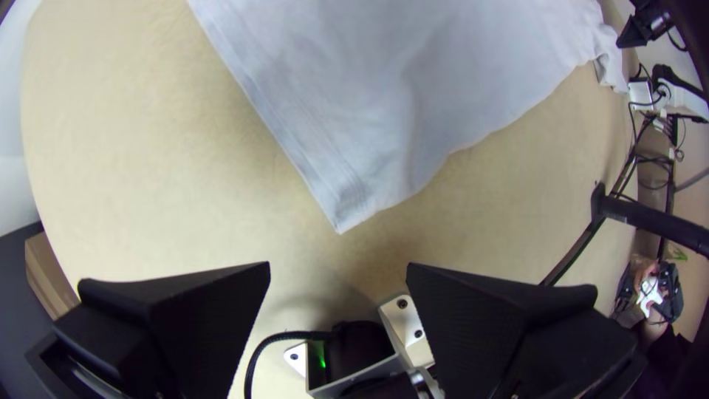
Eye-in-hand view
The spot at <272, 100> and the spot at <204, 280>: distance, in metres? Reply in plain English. approx 0.124 m
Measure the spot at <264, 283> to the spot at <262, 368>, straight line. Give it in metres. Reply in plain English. Roughly 0.145 m in a straight line.
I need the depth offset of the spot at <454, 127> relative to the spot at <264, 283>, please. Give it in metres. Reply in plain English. The spot at <454, 127> is 0.065 m farther back.
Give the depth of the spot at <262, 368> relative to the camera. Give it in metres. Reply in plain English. Its depth is about 0.186 m.
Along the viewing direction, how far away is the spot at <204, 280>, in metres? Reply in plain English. About 0.064 m.
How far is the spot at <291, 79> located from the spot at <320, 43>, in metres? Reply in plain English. Just about 0.033 m.
